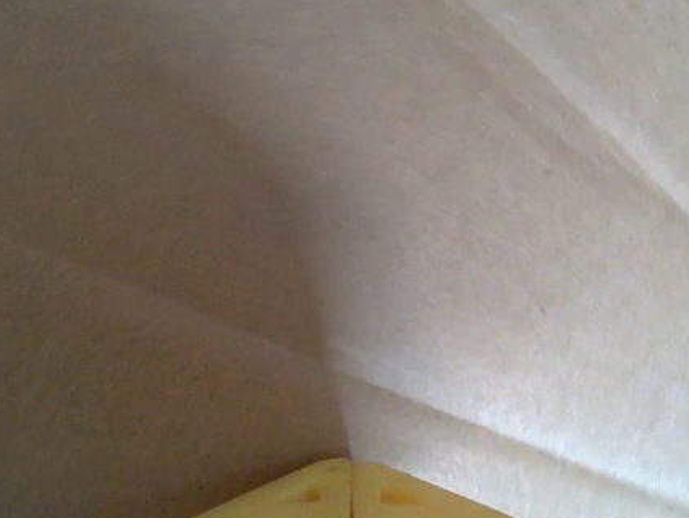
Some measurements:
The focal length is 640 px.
- what is distance of pixel 401,118 to the camera
(in centimeters)
- 9 centimeters
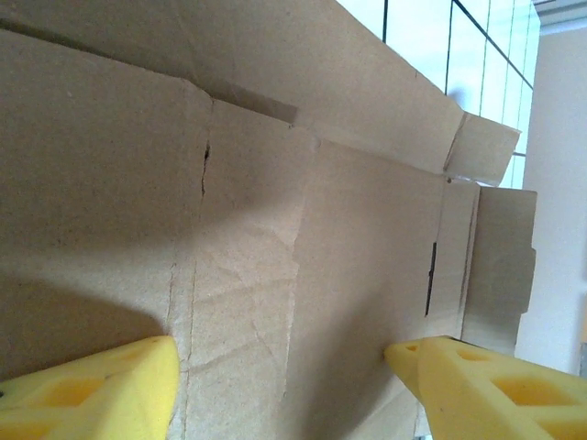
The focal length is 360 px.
- what is distance of pixel 230,307 to the camera
(in centimeters)
- 12 centimeters
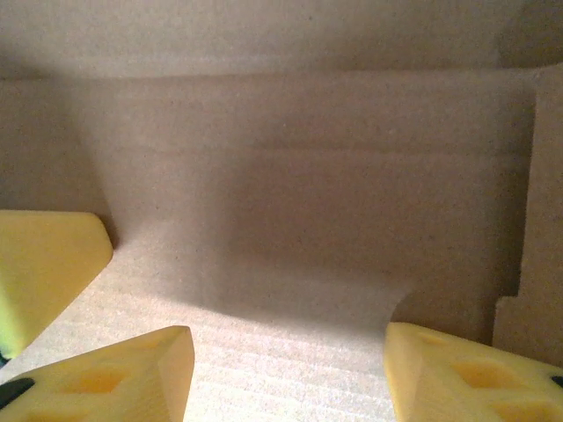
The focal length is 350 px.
- what is distance of pixel 184,200 to the camera
(in centimeters)
- 10 centimeters
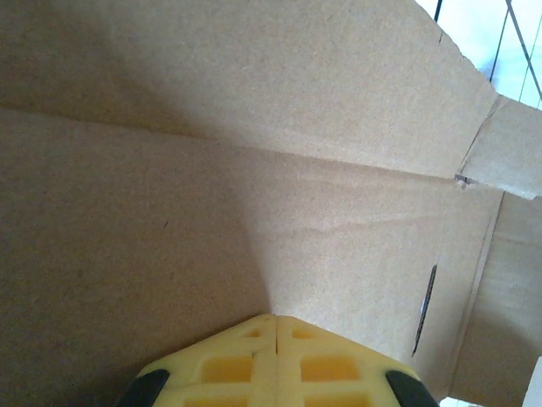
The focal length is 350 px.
- what is distance of pixel 237,343 to the camera
(in centimeters)
- 7 centimeters
